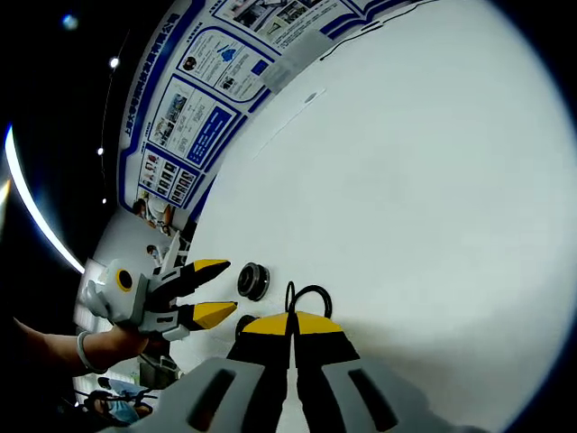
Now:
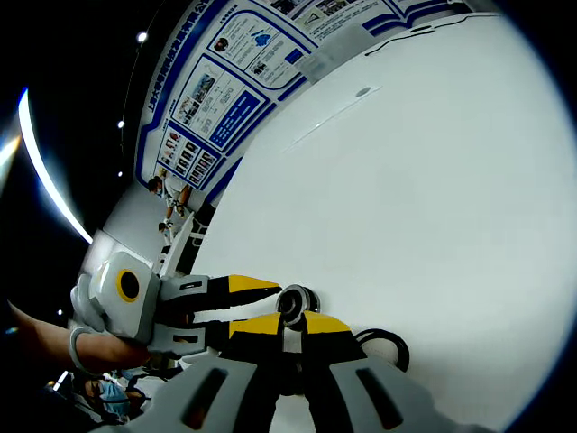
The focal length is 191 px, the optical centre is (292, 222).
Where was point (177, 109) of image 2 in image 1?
[153, 131]
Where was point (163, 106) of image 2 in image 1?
[139, 130]
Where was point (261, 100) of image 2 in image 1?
[233, 114]
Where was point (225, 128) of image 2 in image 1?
[201, 145]
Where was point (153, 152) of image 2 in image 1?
[134, 175]
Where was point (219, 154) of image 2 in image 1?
[198, 172]
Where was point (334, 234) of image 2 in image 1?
[281, 217]
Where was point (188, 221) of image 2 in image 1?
[175, 240]
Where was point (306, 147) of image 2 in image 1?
[265, 153]
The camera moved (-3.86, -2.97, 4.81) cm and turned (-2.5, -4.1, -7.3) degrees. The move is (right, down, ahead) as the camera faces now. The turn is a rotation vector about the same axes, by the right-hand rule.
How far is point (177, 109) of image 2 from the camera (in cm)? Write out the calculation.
Same point in image 1: (153, 131)
Lens distortion: too large to triangulate
Depth by eye ≈ 196.1 cm
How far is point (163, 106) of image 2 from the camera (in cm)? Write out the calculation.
Same point in image 1: (139, 130)
Lens distortion: too large to triangulate
Depth by eye ≈ 190.7 cm
